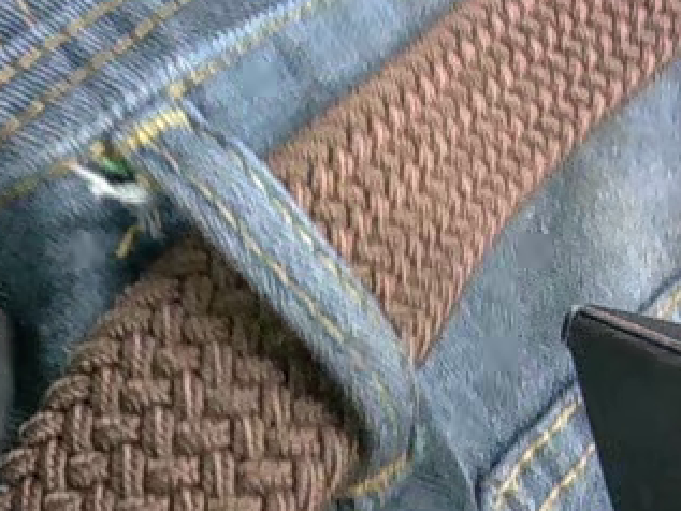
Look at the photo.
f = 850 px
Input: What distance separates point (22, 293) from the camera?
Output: About 9.5 centimetres.
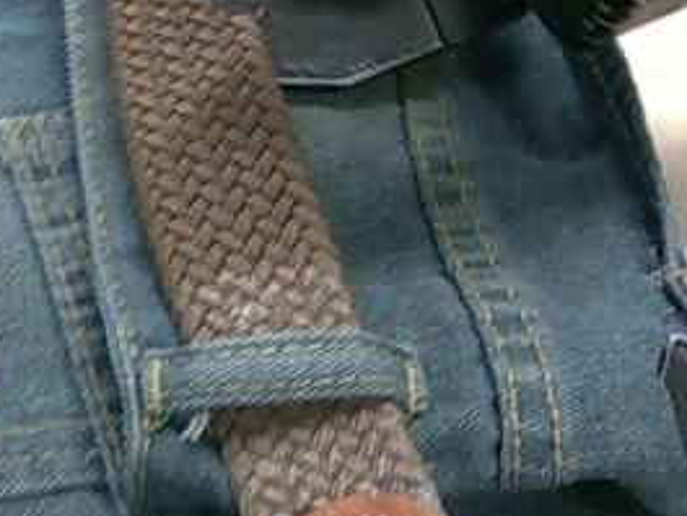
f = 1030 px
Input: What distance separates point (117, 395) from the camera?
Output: About 20.4 centimetres.
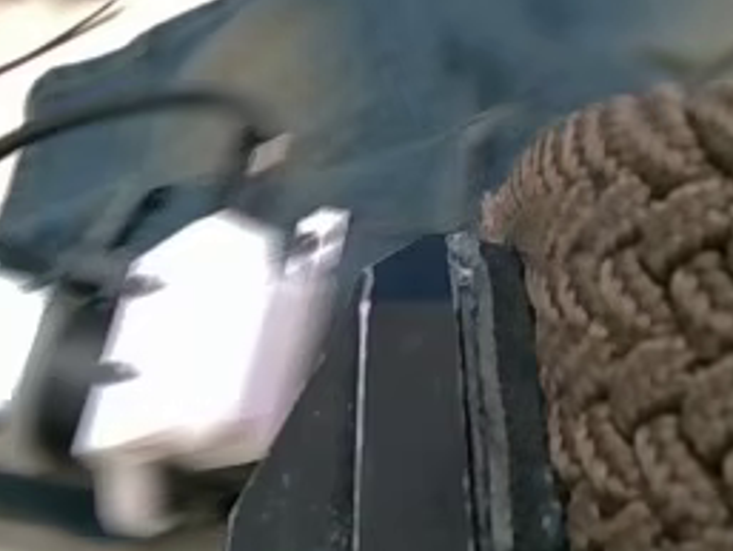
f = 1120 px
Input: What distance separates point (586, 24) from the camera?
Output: About 43.9 centimetres.
